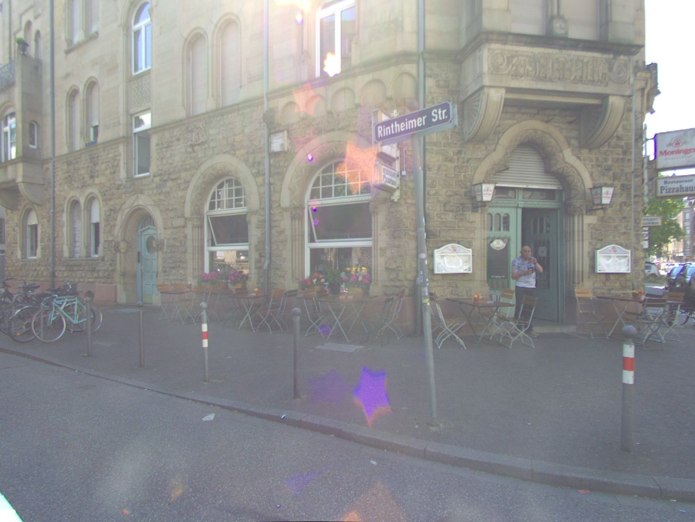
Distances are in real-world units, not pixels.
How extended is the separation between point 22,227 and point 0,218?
469 cm

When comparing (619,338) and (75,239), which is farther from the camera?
(75,239)

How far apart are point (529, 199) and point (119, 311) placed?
446 inches

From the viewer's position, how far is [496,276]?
920 cm

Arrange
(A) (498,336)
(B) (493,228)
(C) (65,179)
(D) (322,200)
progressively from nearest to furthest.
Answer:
(A) (498,336) → (B) (493,228) → (D) (322,200) → (C) (65,179)

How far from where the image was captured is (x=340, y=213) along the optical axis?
50.1 ft

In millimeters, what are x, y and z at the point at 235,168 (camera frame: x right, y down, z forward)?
(-2841, -2286, 10777)

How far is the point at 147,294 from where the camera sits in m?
13.4

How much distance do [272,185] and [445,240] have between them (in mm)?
4231

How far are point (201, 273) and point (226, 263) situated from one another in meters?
0.97

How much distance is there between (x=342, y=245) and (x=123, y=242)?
26.1ft

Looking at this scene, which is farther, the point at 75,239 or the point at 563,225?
the point at 75,239

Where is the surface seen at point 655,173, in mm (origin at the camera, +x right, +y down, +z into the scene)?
(6409, -1771, 9596)

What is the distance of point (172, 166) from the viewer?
1201 centimetres

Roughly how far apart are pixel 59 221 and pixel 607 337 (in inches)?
678

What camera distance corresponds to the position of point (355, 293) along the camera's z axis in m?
9.08

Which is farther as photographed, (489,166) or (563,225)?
(563,225)

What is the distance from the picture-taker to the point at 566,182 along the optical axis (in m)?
9.25

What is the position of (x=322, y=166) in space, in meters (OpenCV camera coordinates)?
(-0.60, -2.08, 9.85)

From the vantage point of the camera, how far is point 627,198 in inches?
365

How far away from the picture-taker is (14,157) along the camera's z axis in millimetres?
17218

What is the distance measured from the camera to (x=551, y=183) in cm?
926

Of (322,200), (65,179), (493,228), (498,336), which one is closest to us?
(498,336)
